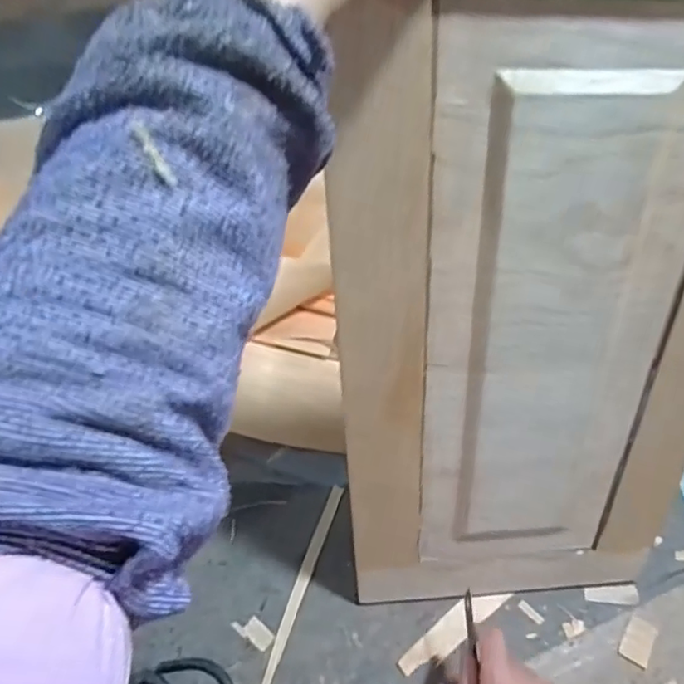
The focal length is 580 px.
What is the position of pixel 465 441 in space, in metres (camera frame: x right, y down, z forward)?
(0.105, 0.084, 0.473)

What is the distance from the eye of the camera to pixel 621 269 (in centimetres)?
37.9

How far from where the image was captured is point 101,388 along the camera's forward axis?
179mm

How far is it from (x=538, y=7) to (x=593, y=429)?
320mm

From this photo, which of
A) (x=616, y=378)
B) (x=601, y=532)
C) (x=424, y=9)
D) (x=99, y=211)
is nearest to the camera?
(x=99, y=211)

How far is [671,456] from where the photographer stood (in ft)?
1.557

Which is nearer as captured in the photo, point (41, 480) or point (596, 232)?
point (41, 480)

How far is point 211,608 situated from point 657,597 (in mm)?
486

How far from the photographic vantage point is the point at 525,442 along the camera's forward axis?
472 millimetres

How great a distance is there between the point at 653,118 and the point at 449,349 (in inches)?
7.75

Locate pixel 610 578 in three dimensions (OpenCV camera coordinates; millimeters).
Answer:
(298, 264, 594)

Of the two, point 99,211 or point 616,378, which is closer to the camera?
point 99,211

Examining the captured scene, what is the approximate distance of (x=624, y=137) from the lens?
0.334m

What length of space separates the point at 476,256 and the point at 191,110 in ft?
0.741

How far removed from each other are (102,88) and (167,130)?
0.023 meters

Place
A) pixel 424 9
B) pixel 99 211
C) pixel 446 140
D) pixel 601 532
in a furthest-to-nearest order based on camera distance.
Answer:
pixel 601 532, pixel 446 140, pixel 424 9, pixel 99 211

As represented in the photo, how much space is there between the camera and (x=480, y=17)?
1.017 ft

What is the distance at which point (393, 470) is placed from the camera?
0.494 m

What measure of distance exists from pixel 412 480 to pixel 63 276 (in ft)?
1.240

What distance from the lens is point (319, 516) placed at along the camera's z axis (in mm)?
672

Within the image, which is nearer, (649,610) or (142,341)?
(142,341)

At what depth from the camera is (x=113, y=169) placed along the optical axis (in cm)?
19.3

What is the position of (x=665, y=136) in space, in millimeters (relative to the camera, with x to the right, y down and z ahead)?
(195, -123, 331)
